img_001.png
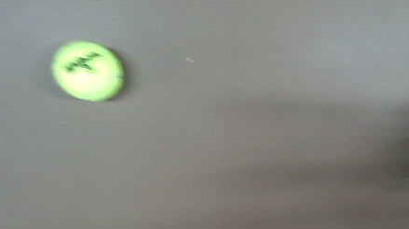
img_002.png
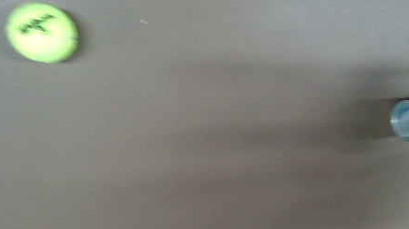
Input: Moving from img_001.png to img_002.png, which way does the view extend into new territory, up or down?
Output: down
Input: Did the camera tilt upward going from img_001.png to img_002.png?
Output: no
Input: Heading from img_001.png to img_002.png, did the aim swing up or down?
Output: down
